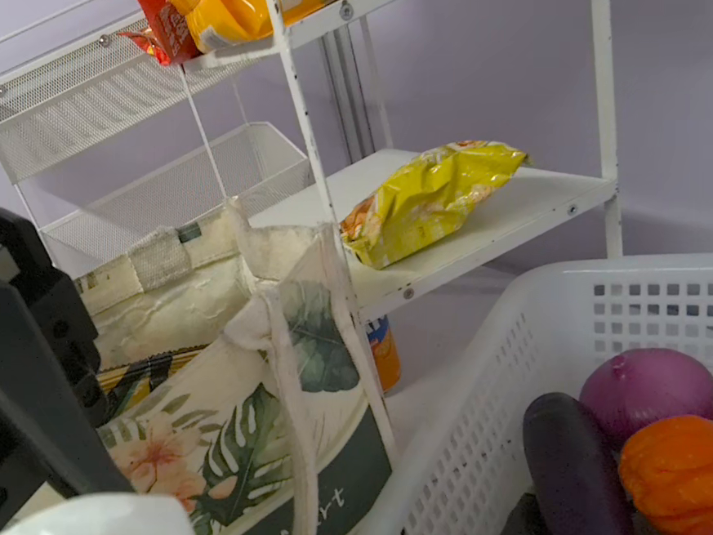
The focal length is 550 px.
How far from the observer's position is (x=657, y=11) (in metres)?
0.537

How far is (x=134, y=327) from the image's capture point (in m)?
0.386

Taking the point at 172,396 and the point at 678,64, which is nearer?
the point at 172,396

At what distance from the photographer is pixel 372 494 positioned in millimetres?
338

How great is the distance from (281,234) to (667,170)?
1.289 ft

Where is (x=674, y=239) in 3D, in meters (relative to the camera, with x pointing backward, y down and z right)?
(-0.597, -0.017, 0.261)

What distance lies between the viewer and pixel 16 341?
0.108 metres

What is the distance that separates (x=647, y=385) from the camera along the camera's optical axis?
0.424 metres

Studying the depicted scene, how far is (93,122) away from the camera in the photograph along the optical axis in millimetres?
564

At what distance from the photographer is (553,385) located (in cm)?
48.3

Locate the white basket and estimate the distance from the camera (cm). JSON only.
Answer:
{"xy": [682, 300], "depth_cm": 46.6}

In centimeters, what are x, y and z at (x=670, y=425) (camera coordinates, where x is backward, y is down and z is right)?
(-37.8, 8.8, 17.0)

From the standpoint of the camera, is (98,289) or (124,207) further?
(124,207)

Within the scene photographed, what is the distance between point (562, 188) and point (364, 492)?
10.32 inches

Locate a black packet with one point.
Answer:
(139, 372)

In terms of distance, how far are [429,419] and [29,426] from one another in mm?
300

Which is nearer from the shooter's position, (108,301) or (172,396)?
(172,396)

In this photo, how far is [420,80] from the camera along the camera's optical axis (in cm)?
75.2

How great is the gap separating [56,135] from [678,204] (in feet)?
1.913
